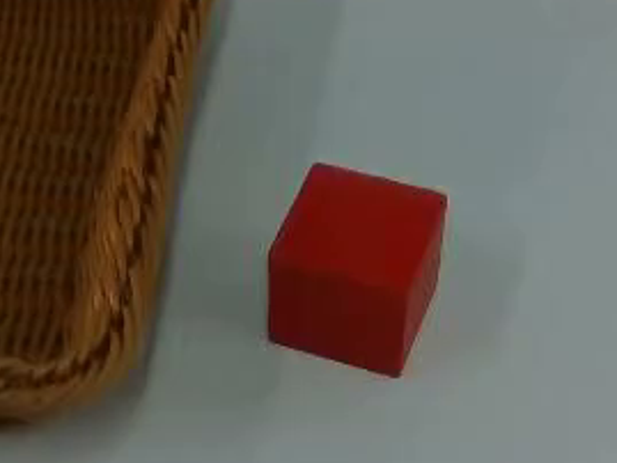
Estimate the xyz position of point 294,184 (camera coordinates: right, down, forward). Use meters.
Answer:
(-0.005, -0.019, 0.553)

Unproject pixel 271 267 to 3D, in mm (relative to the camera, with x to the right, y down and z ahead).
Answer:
(-12, 12, 466)

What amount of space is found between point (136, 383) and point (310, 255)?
7.8 centimetres

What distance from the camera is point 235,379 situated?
48.5 cm

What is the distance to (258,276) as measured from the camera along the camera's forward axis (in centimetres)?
51.9

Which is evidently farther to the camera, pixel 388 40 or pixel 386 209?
pixel 388 40

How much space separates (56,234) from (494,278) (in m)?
0.162

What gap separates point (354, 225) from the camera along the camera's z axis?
47.2 centimetres

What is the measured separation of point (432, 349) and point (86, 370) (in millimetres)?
138

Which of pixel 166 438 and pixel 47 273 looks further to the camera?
pixel 47 273

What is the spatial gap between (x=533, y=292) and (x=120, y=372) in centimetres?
16.9

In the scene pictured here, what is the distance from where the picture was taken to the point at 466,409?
0.478 m

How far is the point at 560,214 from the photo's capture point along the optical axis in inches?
21.42

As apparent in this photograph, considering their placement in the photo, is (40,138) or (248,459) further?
(40,138)

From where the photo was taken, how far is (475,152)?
56.7 centimetres

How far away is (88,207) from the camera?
525 millimetres

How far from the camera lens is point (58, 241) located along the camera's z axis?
1.683 ft

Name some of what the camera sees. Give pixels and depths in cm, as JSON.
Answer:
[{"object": "red cube", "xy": [356, 264], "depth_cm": 46.0}]
